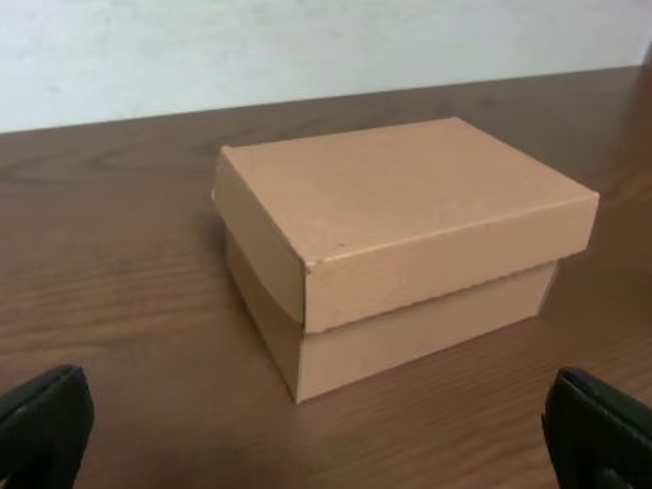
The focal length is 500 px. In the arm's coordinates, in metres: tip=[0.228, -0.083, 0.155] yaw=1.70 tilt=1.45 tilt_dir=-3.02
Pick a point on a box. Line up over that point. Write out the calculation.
Box: pixel (404, 226)
Going straight down, the gripper lands: below the image
Gap right in the image ≈ 0.051 m
Gap up in the image ≈ 0.150 m
Image right, in the arm's axes = (cos(yaw), sin(yaw)) = (cos(1.70), sin(1.70)) = (-0.129, 0.992)
Image up, in the arm's axes = (-sin(yaw), cos(yaw)) = (-0.992, -0.129)
Move = gap right × image right + gap up × image up = 0.051 × (-0.129, 0.992) + 0.150 × (-0.992, -0.129) = (-0.155, 0.031) m
Goal = tip + move = (0.228, -0.083) + (-0.155, 0.031) = (0.073, -0.052) m
Length of the move = √((-0.155)² + 0.031²) = 0.158 m
Lined up already (within 0.02 m)? 0.158 ≥ 0.02, so no
